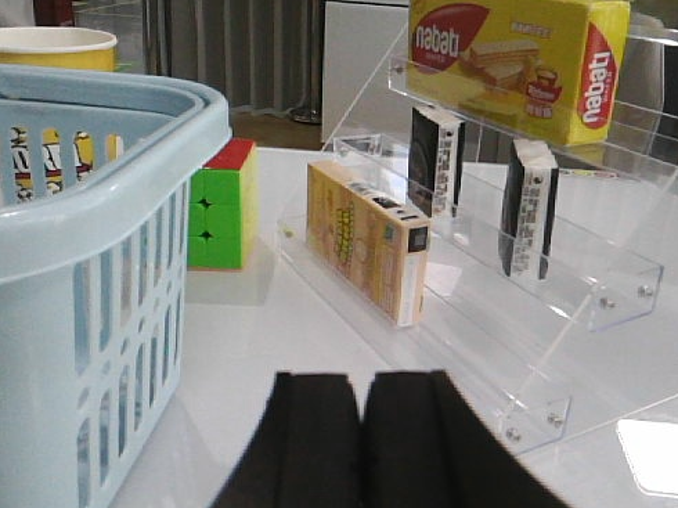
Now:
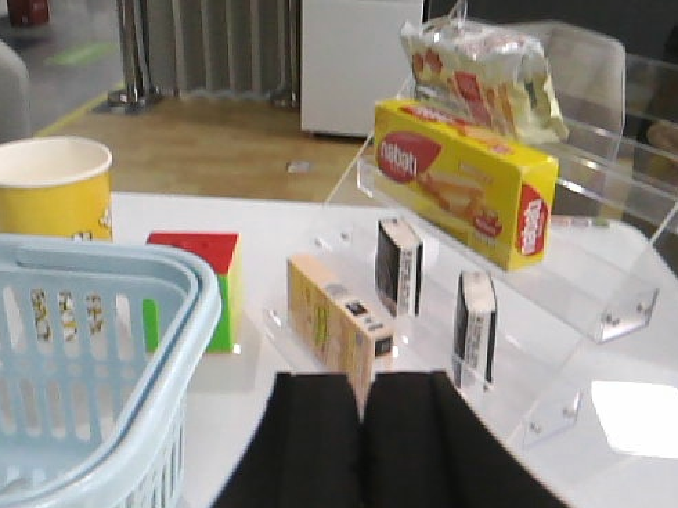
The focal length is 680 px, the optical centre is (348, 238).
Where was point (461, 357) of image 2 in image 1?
[513, 234]
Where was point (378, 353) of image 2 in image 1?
[412, 248]
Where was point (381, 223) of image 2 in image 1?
[415, 108]
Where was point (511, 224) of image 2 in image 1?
[573, 82]
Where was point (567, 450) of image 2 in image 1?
[632, 366]
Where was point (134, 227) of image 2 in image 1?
hidden
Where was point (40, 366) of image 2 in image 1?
hidden
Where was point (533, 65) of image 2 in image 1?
out of view
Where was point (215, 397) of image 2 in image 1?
[222, 304]
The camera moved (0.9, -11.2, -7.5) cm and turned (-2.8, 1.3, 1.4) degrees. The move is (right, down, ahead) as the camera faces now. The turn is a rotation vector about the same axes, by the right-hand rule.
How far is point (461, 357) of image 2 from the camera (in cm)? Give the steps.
In image 1: (513, 234)
Lens distortion: small
With the camera's turn undone = (513, 234) rotated by (2.8, -1.3, -1.4) degrees = (496, 197)
Shift in y = 197 - 357 = -160 px
Pixels from centre = 197 - 238 = -41 px
Depth = (focal length × move down - pixels from centre × move ahead) / shift = (680 × (-11.2) - (-41) × (-7.5)) / (-160) = (-7616 - 307.5) / (-160) = -7923.5 / (-160) = 49.5 cm
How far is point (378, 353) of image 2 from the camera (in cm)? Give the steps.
In image 1: (412, 248)
Lens distortion: small
With the camera's turn undone = (412, 248) rotated by (2.8, -1.3, -1.4) degrees = (396, 213)
Shift in y = 213 - 353 = -140 px
Pixels from centre = 213 - 238 = -25 px
Depth = (focal length × move down - pixels from centre × move ahead) / shift = (680 × (-11.2) - (-25) × (-7.5)) / (-140) = (-7616 - 187.5) / (-140) = -7803.5 / (-140) = 55.7 cm
